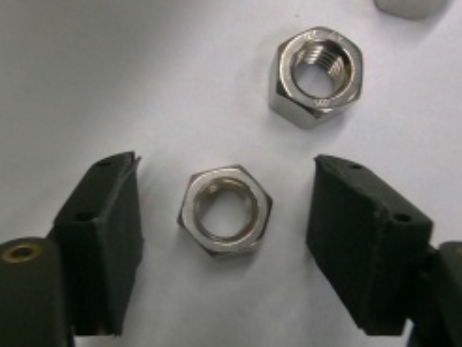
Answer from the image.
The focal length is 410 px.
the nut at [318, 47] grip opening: 0.02m
